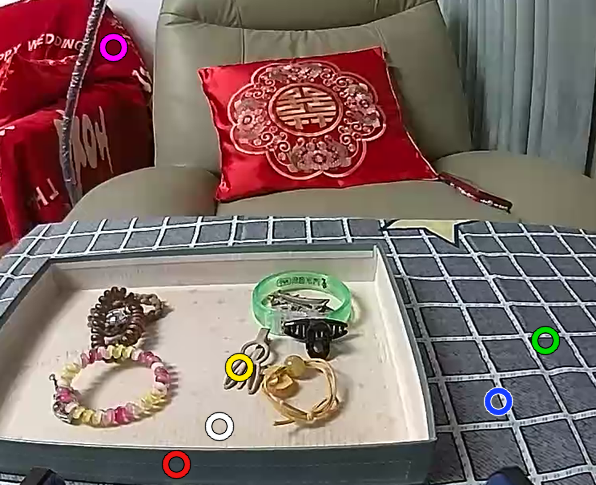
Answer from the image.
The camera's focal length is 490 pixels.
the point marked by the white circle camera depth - 264 millimetres
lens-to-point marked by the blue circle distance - 281 millimetres
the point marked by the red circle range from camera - 216 millimetres
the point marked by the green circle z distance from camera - 334 millimetres
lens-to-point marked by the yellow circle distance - 308 millimetres
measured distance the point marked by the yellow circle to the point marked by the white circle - 50 millimetres
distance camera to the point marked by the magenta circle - 1419 millimetres
